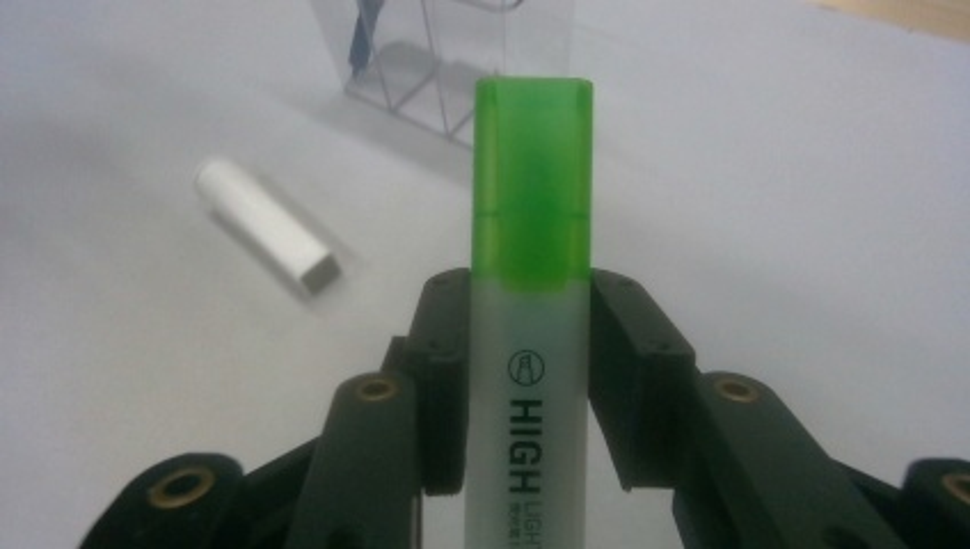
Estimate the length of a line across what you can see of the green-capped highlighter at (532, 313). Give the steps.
True size ≈ 1.9 cm
Edges: (473, 312), (587, 314)
Apparent size = √((587 - 473)² + (314 - 312)²) = 114 px
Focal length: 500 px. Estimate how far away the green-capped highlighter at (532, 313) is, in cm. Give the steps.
Depth = focal length · true size / apparent size = 500 · 1.9 / 114 = 8.3 cm
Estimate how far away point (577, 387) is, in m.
0.08
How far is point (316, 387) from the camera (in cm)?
20.7
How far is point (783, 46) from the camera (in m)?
0.30
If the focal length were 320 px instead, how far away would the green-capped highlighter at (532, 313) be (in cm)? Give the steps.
Depth = focal length · true size / apparent size = 320 · 1.9 / 114 = 5.3 cm
